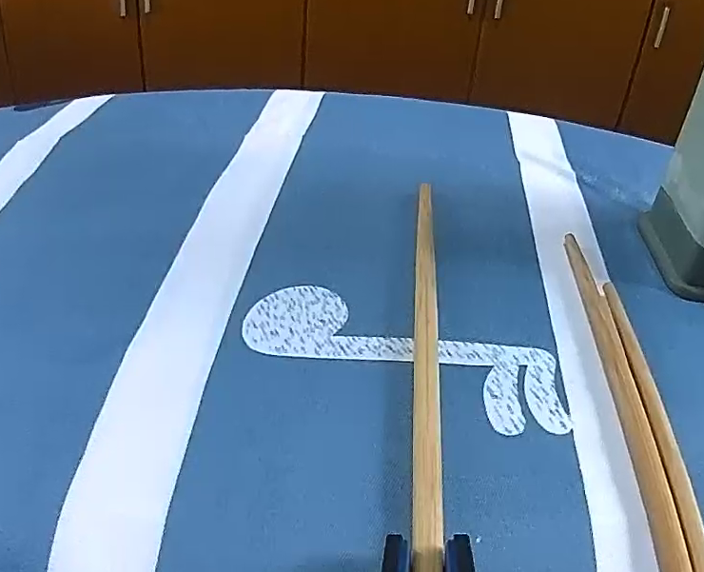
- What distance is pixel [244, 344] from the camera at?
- 0.17 metres
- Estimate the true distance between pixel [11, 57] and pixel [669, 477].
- 1.59 metres
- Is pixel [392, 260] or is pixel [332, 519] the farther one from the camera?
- pixel [392, 260]
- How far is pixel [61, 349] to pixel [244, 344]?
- 0.06 metres
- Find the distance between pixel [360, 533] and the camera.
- 0.13 metres
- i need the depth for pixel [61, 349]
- 0.17 metres
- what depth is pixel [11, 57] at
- 1.23 metres
